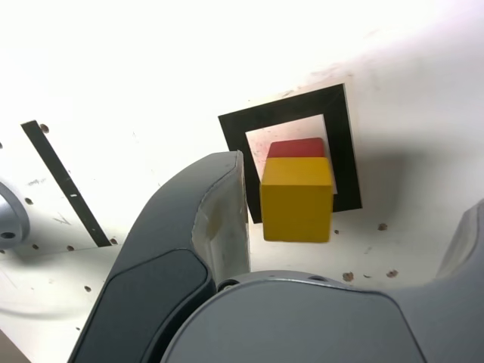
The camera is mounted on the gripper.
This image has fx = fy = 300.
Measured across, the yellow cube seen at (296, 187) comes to 1.6 in.
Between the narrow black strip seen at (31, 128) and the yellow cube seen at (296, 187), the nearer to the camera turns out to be the yellow cube.
